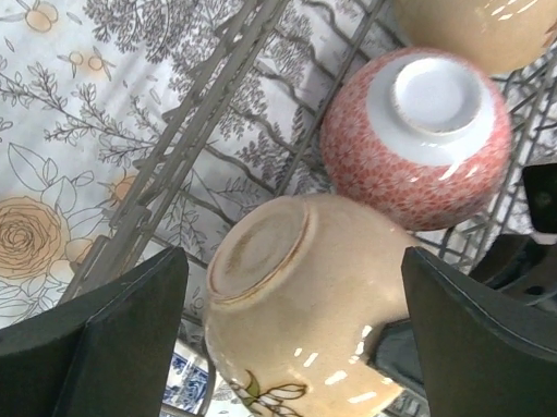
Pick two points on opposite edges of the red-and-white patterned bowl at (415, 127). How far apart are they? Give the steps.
Physical span ≈ 10.3 cm
Edge pixels: (338, 94), (501, 178)
Span in pixels = √((501 − 338)² + (178 − 94)²) = 183 px
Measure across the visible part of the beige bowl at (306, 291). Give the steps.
Physical span ≈ 7.2 cm
Edge pixels: (208, 306), (383, 324)
Span in pixels = √((383 − 208)² + (324 − 306)²) = 176 px
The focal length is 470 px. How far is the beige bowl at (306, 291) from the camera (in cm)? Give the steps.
Depth = focal length × physical span / span in pixels = 470 × 7.2 / 176 = 19.2 cm
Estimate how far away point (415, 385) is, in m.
0.18
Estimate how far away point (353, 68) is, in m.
0.32
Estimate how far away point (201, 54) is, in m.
0.26
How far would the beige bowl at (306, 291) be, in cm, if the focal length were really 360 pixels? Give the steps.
Depth = focal length × physical span / span in pixels = 360 × 7.2 / 176 = 14.7 cm
